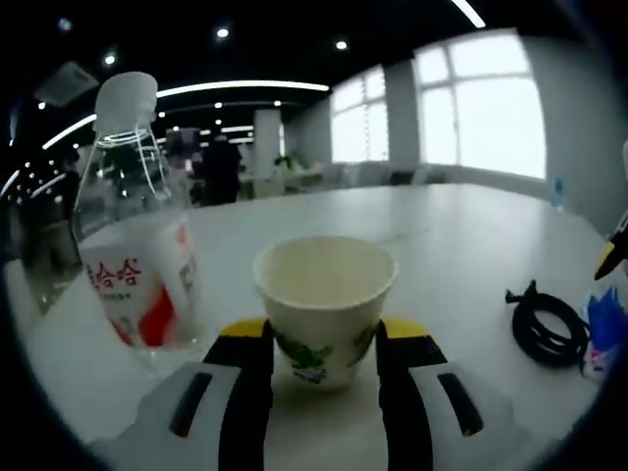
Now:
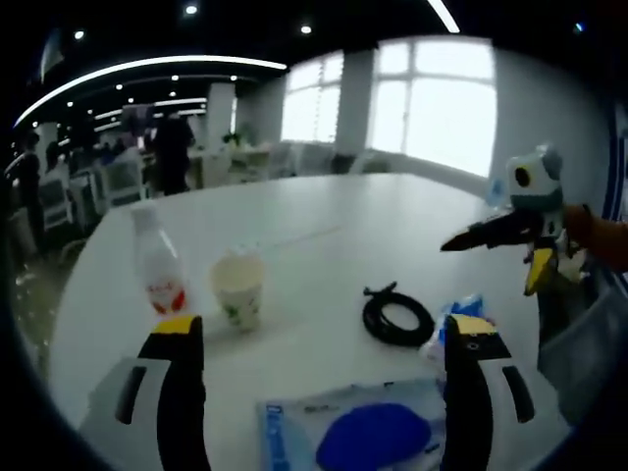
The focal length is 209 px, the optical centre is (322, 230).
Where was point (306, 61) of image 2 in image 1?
[347, 80]
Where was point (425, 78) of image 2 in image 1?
[466, 82]
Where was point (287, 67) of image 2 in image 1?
[329, 88]
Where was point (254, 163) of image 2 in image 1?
[307, 184]
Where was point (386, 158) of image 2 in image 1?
[442, 171]
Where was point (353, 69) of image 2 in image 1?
[394, 82]
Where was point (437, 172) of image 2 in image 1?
[495, 179]
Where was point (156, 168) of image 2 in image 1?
[206, 189]
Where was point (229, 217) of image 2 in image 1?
[288, 221]
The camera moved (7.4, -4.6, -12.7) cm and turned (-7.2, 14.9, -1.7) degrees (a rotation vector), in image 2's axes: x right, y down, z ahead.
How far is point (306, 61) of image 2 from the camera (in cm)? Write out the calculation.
Match in image 1: (347, 80)
Lens distortion: too large to triangulate
Estimated depth ≈ 320.1 cm
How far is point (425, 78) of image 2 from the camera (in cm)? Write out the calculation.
Match in image 1: (466, 82)
Lens distortion: too large to triangulate
Estimated depth ≈ 182.8 cm
